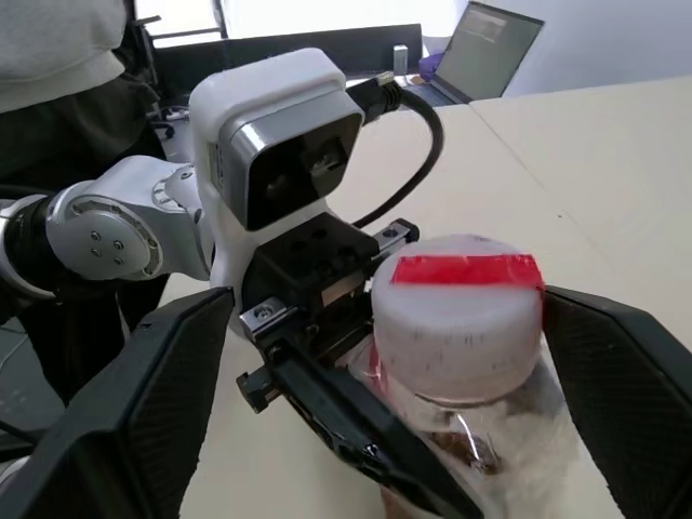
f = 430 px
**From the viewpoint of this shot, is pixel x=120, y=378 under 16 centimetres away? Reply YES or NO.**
YES

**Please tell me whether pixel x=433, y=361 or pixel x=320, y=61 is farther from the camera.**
pixel x=320, y=61

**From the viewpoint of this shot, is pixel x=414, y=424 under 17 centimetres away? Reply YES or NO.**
YES

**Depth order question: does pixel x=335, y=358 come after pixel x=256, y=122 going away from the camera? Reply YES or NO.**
YES

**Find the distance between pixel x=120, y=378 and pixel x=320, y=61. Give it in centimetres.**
10.3

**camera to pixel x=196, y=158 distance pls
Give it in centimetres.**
13.6

